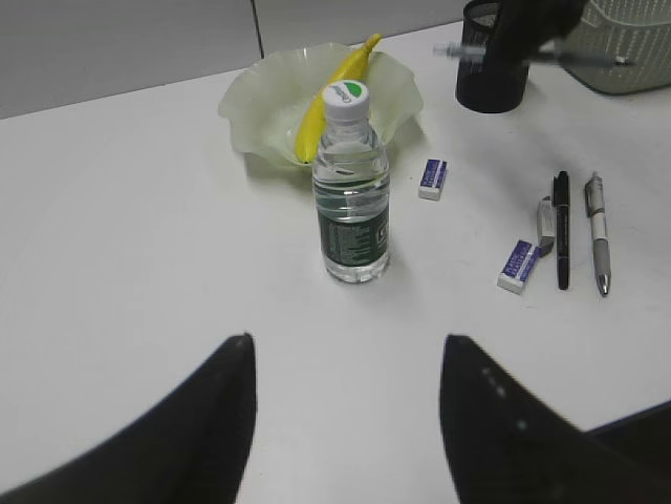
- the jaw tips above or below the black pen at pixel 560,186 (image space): below
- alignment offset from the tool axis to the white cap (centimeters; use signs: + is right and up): 0.3, 3.4
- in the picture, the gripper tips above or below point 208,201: below
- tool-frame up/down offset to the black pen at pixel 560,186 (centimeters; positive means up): -6.4
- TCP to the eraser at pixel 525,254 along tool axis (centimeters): 30.3
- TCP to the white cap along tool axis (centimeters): 24.0
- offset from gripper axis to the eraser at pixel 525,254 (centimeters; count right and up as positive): 15.7, -10.3
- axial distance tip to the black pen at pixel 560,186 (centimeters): 37.5
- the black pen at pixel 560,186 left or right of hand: right
